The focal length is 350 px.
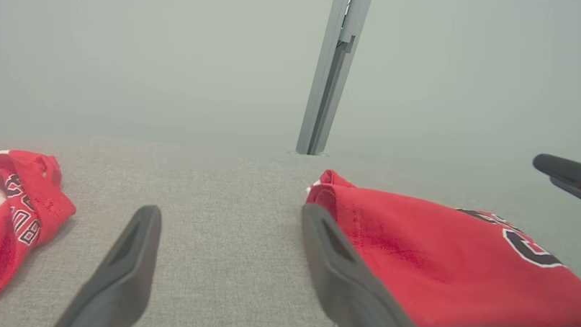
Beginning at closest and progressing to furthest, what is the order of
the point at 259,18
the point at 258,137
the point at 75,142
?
the point at 75,142
the point at 259,18
the point at 258,137

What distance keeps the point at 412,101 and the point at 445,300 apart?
25.69 inches

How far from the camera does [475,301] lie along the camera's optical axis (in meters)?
0.246

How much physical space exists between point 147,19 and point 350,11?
1.269 feet

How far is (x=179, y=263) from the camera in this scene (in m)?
0.244

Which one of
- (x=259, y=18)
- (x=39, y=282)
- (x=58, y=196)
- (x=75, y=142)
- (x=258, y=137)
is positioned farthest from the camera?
(x=258, y=137)

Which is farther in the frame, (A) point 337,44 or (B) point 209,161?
(A) point 337,44

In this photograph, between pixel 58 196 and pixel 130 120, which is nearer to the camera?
pixel 58 196

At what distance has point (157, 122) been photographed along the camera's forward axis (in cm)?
73.4

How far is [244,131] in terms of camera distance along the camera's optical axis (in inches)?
30.76

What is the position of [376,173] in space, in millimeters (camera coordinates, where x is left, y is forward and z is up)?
(-111, 481, -14)

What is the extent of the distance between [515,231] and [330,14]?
0.536 m

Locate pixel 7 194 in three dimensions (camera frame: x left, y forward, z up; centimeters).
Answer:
(19.8, 22.1, -2.1)

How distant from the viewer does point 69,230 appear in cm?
24.7

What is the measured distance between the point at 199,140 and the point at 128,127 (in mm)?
153

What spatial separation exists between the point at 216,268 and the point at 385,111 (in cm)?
66.6

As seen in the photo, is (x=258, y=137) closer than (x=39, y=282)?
No

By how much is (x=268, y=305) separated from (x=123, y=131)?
626 millimetres

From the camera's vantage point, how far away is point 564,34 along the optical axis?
0.813 m

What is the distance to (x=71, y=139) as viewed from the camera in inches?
15.76

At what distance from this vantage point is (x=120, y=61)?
667 mm

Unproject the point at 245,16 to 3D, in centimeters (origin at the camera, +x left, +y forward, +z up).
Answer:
(8.6, 68.1, 27.6)

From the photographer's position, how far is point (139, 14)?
640 millimetres
